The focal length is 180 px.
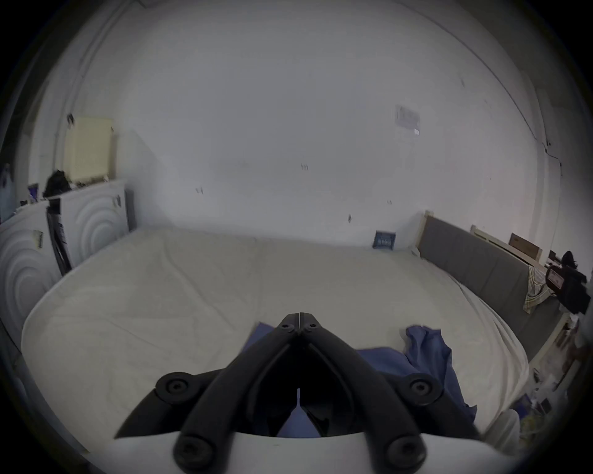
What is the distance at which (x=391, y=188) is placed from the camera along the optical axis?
1050 millimetres

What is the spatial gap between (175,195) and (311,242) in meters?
0.964

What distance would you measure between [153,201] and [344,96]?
1.457 metres

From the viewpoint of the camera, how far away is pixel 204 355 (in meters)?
0.307

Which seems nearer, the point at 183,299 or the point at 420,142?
the point at 183,299

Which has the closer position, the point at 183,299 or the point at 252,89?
the point at 183,299

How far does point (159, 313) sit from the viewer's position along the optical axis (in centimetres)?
37.0

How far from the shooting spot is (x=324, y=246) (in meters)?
1.044

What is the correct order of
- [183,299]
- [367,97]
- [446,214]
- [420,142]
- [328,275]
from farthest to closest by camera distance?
[446,214] → [420,142] → [367,97] → [328,275] → [183,299]

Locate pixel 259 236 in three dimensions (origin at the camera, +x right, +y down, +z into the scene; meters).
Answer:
(-0.230, -0.006, 1.080)

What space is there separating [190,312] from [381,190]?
47.05 inches

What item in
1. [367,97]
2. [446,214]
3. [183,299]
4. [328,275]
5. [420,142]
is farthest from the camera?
[446,214]

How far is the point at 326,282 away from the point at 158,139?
137.3cm

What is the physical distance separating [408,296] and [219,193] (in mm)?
1145

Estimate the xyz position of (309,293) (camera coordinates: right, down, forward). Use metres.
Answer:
(0.046, 0.196, 0.597)

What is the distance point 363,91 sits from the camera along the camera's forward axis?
0.820 meters

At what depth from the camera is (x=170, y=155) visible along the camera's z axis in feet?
2.906

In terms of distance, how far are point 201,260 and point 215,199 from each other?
1.578ft

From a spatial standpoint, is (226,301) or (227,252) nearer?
(226,301)

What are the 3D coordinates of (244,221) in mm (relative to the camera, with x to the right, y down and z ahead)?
(-331, -100, 1071)

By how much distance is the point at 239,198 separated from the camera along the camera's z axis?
102.1cm

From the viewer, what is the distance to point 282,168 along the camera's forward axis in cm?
97.8

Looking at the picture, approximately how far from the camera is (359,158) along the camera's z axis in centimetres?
97.8
